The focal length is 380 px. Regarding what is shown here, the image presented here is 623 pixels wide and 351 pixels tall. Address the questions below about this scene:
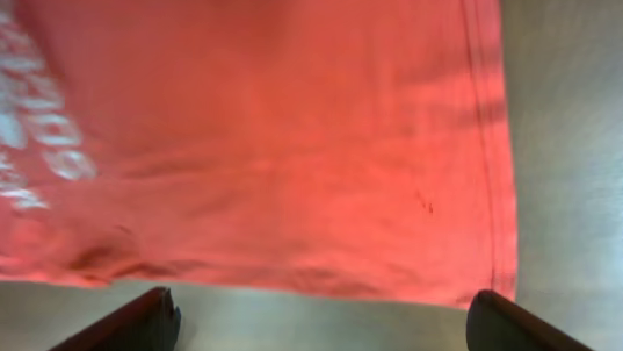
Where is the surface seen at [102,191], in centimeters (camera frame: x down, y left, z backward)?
(1.6, 21.1, -38.4)

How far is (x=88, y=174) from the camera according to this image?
1.252ft

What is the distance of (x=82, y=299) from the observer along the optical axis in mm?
500

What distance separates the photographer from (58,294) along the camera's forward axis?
520 millimetres

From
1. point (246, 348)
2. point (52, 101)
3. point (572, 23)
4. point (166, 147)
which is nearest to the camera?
point (572, 23)

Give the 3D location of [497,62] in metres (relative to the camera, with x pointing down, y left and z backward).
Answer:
(-0.063, -0.103, -0.204)

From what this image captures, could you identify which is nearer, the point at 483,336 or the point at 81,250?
the point at 483,336

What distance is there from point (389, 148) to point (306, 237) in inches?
4.23

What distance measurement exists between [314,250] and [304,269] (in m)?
0.025

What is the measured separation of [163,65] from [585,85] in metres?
0.277

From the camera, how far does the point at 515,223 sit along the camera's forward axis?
9.47 inches

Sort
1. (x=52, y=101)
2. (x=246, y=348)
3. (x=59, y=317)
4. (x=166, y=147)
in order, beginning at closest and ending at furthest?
(x=166, y=147)
(x=52, y=101)
(x=246, y=348)
(x=59, y=317)

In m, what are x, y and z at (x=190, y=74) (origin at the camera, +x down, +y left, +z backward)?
(-0.075, 0.090, -0.281)

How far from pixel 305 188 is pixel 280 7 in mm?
129

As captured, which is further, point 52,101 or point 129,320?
point 52,101

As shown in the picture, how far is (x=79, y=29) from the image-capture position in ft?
0.993

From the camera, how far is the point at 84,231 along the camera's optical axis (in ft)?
1.407

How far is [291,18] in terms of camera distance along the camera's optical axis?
0.235 meters

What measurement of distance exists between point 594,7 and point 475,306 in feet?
0.572

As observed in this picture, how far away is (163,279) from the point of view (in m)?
0.413

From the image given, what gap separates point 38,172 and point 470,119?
0.435m

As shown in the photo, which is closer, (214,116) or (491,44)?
(491,44)

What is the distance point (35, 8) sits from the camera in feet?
1.018
